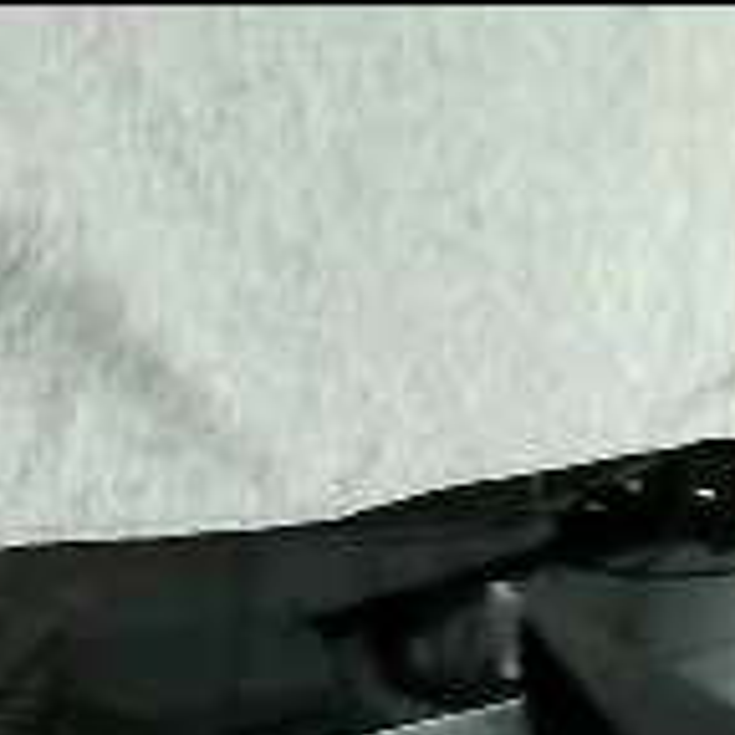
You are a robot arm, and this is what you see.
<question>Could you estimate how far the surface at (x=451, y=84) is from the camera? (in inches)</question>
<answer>12.3 inches.</answer>
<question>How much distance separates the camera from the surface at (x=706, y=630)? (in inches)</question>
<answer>19.8 inches.</answer>
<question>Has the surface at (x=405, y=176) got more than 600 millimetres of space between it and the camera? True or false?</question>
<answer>False.</answer>
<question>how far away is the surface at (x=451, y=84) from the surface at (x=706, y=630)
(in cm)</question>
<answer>28.6 centimetres.</answer>
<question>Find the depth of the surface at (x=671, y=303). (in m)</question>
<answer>0.407 metres.</answer>
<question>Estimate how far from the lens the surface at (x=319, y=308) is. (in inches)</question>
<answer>11.3 inches.</answer>
